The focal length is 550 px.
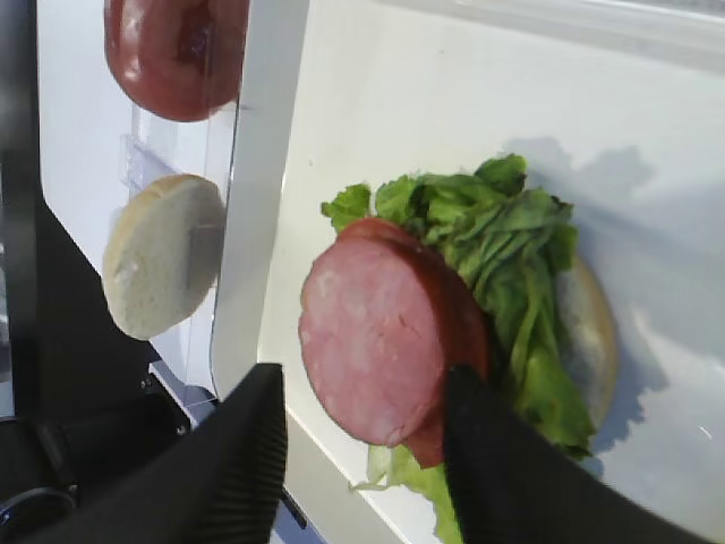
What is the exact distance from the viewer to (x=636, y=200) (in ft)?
0.492

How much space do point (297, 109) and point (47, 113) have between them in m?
0.472

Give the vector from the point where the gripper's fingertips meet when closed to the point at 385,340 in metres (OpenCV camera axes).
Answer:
(0.006, -0.009, 0.036)

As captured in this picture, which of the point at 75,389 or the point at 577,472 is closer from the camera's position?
the point at 577,472

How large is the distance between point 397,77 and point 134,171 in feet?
0.925

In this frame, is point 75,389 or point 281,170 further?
point 75,389

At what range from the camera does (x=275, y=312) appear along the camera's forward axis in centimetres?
29.6

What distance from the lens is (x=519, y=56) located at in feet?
0.559

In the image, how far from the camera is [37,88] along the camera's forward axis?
2.086ft

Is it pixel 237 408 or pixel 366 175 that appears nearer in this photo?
pixel 237 408

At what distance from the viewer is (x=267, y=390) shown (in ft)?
0.337

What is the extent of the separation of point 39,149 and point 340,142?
0.593 metres

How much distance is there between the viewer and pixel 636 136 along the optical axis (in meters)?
0.148

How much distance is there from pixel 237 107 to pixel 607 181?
16.6 centimetres

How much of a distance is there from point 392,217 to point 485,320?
55mm

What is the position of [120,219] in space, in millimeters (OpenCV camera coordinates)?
(-109, -16, 248)

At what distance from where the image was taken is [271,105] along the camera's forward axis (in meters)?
0.256

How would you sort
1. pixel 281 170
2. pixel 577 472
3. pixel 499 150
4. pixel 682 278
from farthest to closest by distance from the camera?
pixel 281 170 → pixel 499 150 → pixel 682 278 → pixel 577 472

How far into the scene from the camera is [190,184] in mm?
271

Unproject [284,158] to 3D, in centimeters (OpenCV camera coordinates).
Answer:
(-3.9, -4.7, 27.0)

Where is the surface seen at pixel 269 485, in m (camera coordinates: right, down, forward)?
(-0.018, 0.043, 0.104)

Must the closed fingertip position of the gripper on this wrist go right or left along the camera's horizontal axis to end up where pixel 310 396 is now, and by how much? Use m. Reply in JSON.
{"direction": "left", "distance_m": 0.028}

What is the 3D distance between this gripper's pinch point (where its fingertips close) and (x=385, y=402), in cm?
3.9

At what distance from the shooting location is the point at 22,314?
789 mm

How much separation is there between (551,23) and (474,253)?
0.074 meters

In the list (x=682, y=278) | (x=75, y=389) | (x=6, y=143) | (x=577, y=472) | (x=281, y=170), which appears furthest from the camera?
(x=75, y=389)

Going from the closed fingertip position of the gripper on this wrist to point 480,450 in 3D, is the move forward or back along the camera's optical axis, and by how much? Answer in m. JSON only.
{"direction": "back", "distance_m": 0.030}
